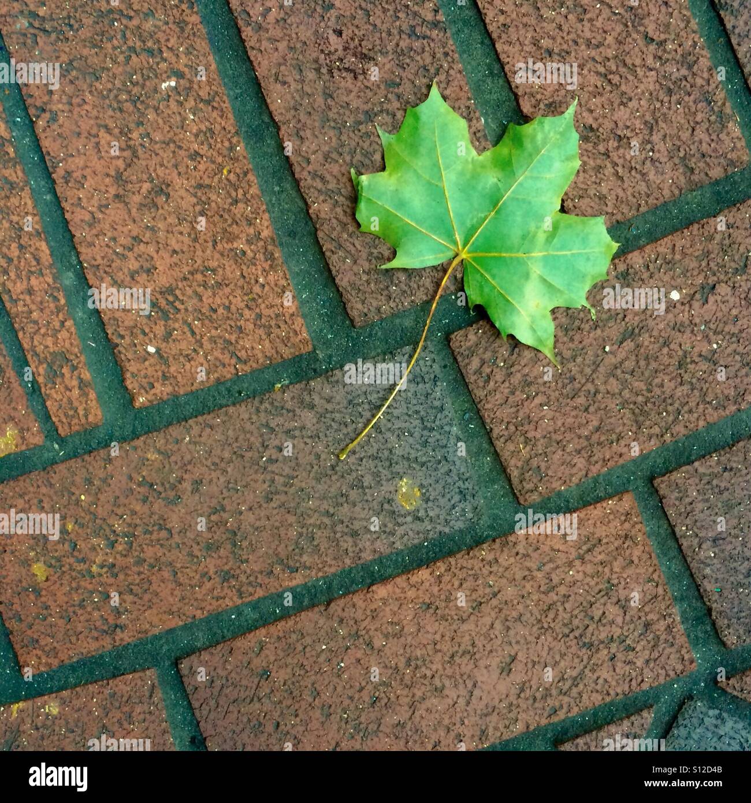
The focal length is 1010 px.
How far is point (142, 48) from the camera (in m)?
0.41
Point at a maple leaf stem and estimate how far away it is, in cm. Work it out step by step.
Location: (411, 360)
Opposite edges: (342, 458), (463, 255)
Apparent size = sqrt((463 - 342)^2 + (458 - 255)^2) = 236 px
Actual size ≈ 9.8 cm
Depth = focal length * actual size / apparent size = 1010 * 9.8 / 236 = 41.9 cm
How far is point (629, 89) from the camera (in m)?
0.42
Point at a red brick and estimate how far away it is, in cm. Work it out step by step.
Location: (454, 649)
Opposite edges: (193, 709), (668, 593)
Apparent size = sqrt((668 - 193)^2 + (709 - 593)^2) = 489 px
Actual size ≈ 20.5 cm
Depth = focal length * actual size / apparent size = 1010 * 20.5 / 489 = 42.3 cm
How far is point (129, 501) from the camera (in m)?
0.42
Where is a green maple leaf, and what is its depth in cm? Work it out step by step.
Location: (489, 216)
Opposite edges: (378, 132), (593, 310)
Apparent size = sqrt((593 - 378)^2 + (310 - 132)^2) = 279 px
Actual size ≈ 11.1 cm
Depth = focal length * actual size / apparent size = 1010 * 11.1 / 279 = 40.2 cm
